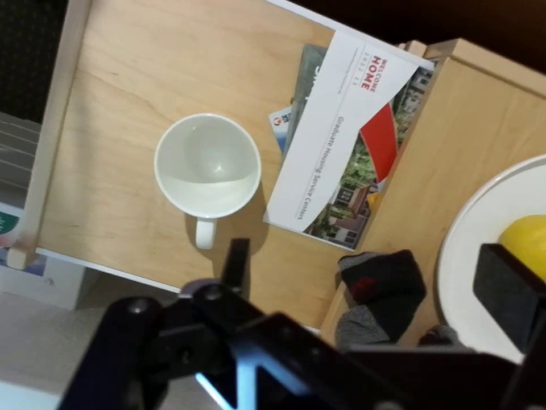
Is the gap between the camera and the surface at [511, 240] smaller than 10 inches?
No.
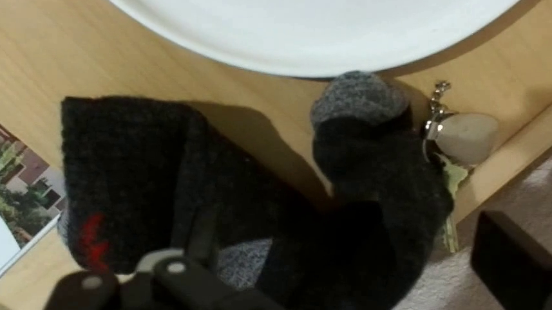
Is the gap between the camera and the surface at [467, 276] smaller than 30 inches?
Yes.
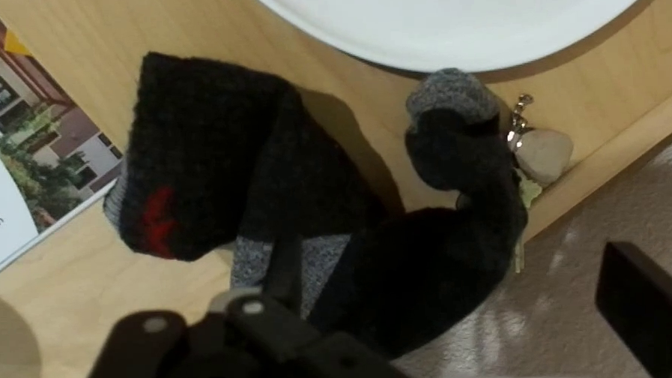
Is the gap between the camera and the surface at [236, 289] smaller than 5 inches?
No.
